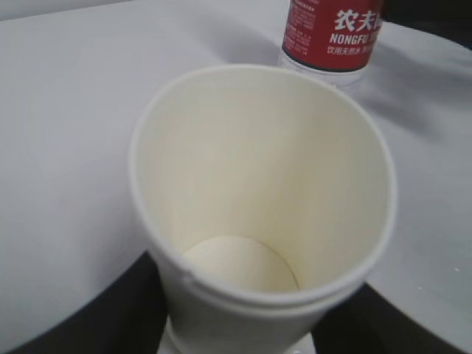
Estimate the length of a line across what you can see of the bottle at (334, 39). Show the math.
Real size: about 4.9 cm
Edges: (285, 30), (372, 47)
Size in the image = sqrt((372 - 285)^2 + (47 - 30)^2) = 89 px
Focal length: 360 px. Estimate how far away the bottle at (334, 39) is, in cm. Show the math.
Depth = focal length * real size / size in the image = 360 * 4.9 / 89 = 19.8 cm
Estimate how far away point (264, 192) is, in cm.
12.8
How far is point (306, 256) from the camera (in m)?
0.122
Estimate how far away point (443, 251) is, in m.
0.172
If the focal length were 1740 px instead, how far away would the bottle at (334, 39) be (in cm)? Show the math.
Depth = focal length * real size / size in the image = 1740 * 4.9 / 89 = 95.8 cm
